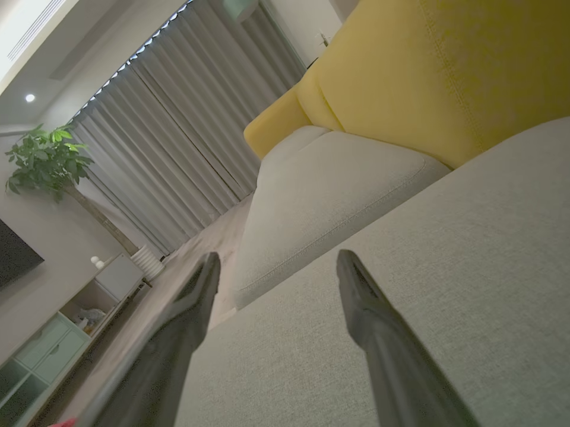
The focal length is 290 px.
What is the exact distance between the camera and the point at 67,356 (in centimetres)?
187.0

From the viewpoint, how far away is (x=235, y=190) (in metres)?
3.769

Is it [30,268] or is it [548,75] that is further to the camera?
[30,268]

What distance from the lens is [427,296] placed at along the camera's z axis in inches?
10.24

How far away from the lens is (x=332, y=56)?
1046 mm

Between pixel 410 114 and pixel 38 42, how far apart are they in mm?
3286

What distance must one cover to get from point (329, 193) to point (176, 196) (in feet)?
11.217

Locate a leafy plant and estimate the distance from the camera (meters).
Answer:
[46,156], 2.776 meters

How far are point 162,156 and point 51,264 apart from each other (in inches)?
67.50

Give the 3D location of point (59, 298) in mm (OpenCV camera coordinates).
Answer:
(-1979, 745, 2414)

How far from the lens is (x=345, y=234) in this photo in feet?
2.026

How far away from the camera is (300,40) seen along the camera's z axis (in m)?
2.725

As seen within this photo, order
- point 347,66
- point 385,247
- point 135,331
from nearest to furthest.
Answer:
point 385,247 → point 347,66 → point 135,331

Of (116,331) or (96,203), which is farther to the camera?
(96,203)

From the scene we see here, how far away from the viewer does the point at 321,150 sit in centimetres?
122.2

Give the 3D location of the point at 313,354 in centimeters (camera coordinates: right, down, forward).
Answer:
(2.8, 13.9, 27.8)

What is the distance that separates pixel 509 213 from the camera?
289mm

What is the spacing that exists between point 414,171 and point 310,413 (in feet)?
1.702
